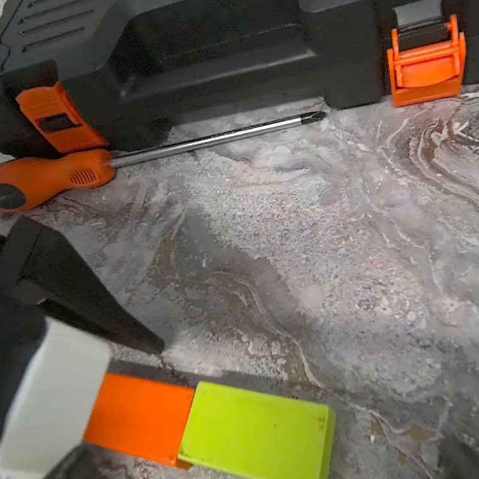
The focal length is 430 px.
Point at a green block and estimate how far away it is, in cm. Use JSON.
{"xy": [263, 438], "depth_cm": 17.0}
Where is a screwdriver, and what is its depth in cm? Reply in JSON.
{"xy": [15, 186], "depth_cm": 29.3}
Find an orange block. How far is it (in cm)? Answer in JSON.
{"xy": [139, 416], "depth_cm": 19.2}
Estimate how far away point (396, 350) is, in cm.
18.6
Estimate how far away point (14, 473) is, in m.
0.11
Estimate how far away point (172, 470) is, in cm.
19.1
